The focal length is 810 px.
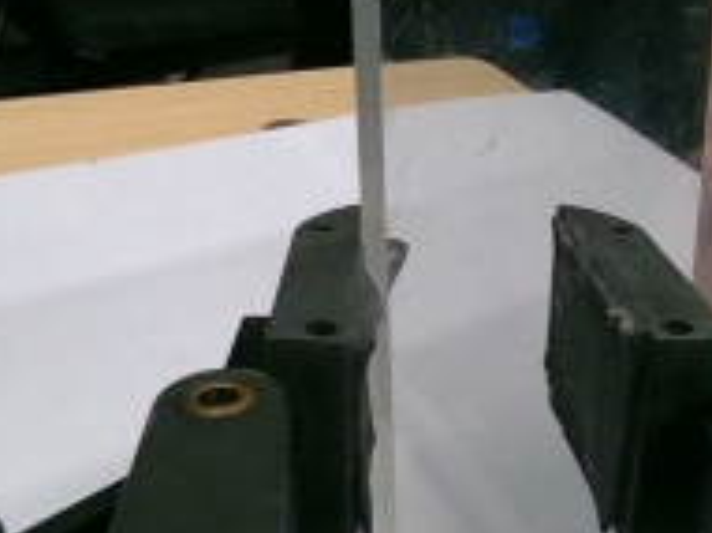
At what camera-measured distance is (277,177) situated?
0.449 m

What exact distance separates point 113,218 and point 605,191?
30.6 centimetres

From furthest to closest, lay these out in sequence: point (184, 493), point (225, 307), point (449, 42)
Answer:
1. point (225, 307)
2. point (449, 42)
3. point (184, 493)

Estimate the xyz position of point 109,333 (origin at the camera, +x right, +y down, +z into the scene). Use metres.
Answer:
(-0.098, 0.027, 0.331)

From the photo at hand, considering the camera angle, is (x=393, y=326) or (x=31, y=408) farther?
(x=31, y=408)

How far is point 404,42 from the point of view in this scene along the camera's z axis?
90 mm

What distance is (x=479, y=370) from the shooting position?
0.112m

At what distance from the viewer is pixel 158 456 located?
0.066 m

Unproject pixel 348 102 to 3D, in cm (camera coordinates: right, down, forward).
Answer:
(-0.4, -11.8, 58.6)

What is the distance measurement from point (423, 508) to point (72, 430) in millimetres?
211

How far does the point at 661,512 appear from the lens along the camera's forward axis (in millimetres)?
82

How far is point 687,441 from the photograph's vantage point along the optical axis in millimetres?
79

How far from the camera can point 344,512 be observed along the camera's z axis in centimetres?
8.4

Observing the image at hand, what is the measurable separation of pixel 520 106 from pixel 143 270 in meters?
0.288

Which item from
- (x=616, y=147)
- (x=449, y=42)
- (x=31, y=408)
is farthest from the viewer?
(x=31, y=408)

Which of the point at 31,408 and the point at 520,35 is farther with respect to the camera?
the point at 31,408

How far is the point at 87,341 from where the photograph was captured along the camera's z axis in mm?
326

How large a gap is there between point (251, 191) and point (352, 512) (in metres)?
0.356

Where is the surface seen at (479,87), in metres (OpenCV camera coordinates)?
(0.015, -0.022, 0.098)

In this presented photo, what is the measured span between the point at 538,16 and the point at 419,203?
1.14 inches

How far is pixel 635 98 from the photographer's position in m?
0.123

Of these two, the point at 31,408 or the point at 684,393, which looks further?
the point at 31,408

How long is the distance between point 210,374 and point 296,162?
1.289 feet
